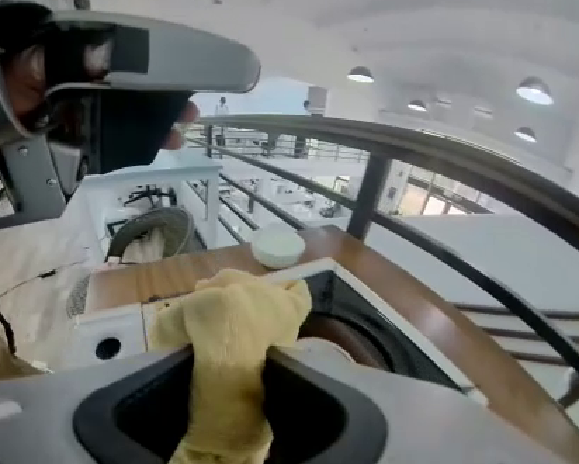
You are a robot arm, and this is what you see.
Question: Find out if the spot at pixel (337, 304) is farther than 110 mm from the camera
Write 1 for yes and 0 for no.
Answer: 1

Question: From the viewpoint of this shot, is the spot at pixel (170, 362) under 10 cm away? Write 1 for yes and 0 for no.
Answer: 1

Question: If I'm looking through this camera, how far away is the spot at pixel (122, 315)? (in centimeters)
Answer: I'd estimate 14.5 cm.

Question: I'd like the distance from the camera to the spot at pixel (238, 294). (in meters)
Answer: It's roughly 0.098 m from the lens.

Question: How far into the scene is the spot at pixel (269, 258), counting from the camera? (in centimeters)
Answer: I'd say 35.3 cm.

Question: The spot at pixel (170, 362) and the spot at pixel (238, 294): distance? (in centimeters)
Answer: That's roughly 4.4 cm.

